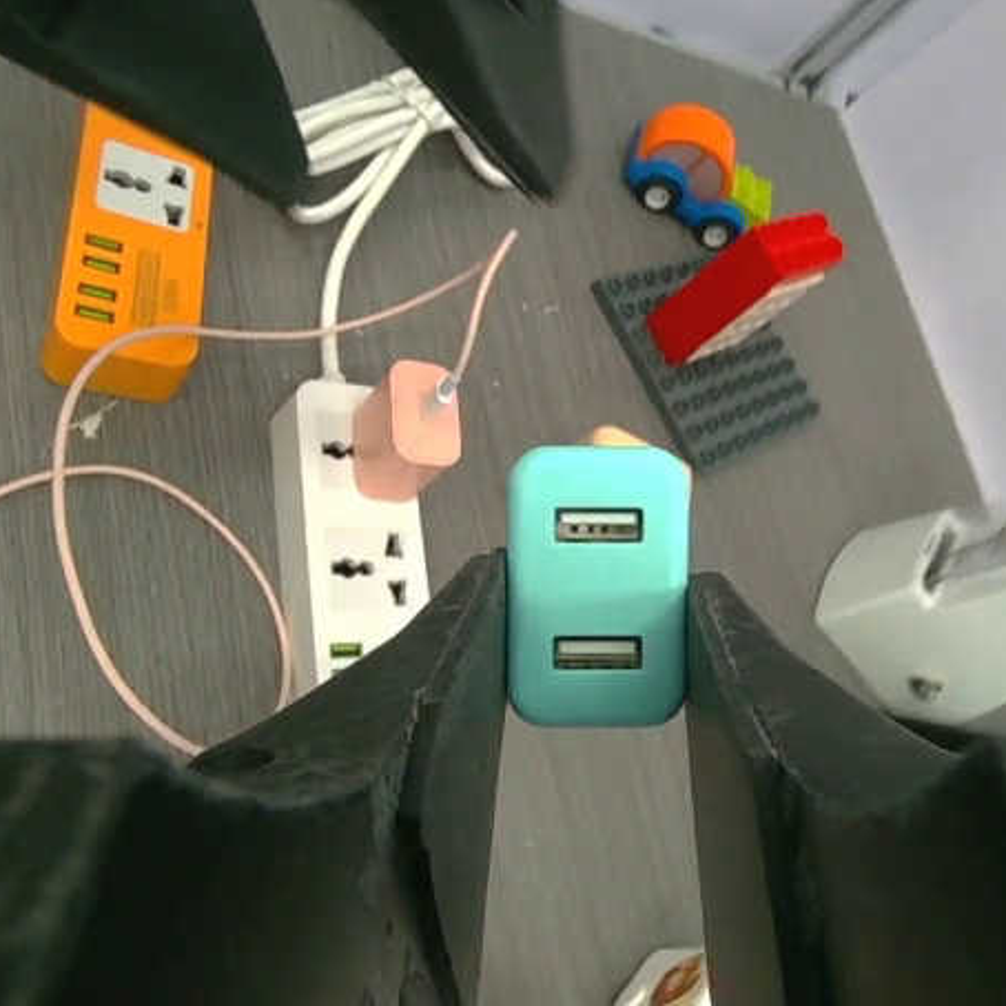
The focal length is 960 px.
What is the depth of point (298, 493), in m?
0.372
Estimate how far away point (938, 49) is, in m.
0.782
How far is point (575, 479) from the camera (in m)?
0.134
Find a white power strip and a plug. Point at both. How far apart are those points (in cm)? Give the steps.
White power strip: pixel (353, 568), depth ≈ 37.1 cm
Plug: pixel (406, 428), depth ≈ 35.7 cm
Difference in the image plane ≈ 5.8 cm
Depth difference = 37.1 - 35.7 = 1.4 cm
Total distance = sqrt(difference in the image plane^2 + depth difference^2) = sqrt(5.8^2 + 1.4^2) = 6.0 cm
